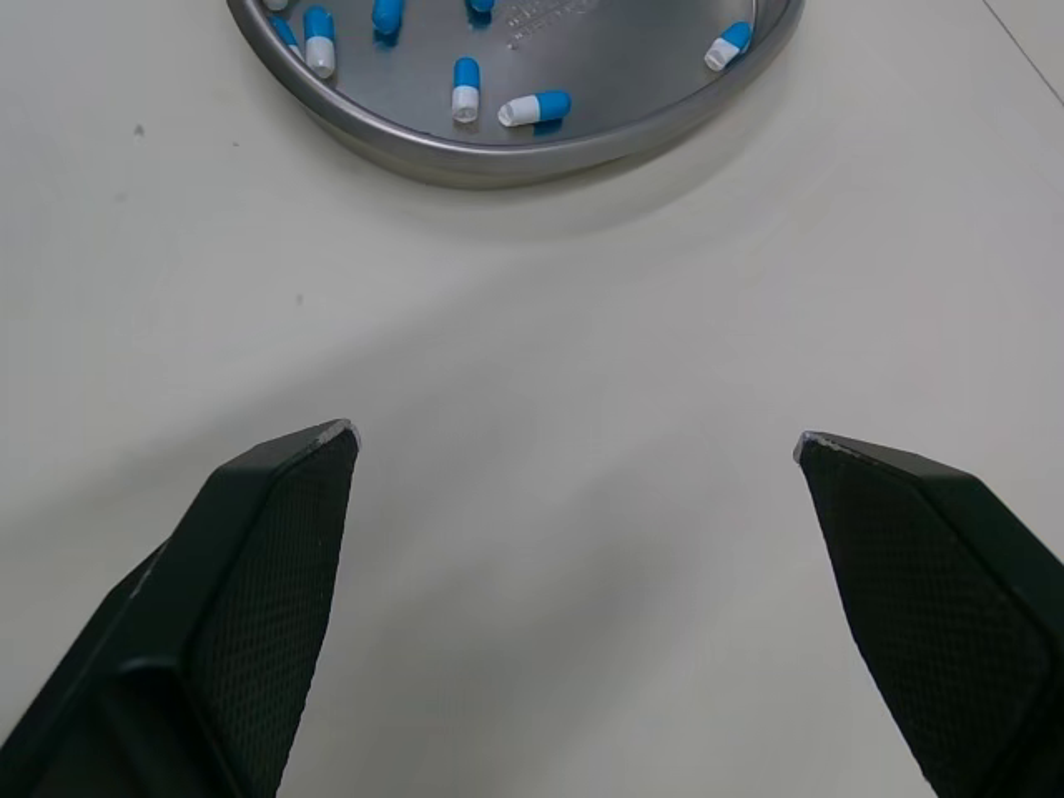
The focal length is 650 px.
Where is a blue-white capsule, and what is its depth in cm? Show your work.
Pixel: (467, 70)
Edges: (466, 57), (466, 122)
Size in the image = 122 − 57 = 65 px
Actual size ≈ 1.9 cm
Depth = focal length × actual size / size in the image = 650 × 1.9 / 65 = 19.0 cm
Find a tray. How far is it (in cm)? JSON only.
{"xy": [625, 57], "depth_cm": 20.4}
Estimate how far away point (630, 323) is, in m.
0.180
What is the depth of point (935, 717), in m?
0.069
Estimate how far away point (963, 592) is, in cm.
6.5
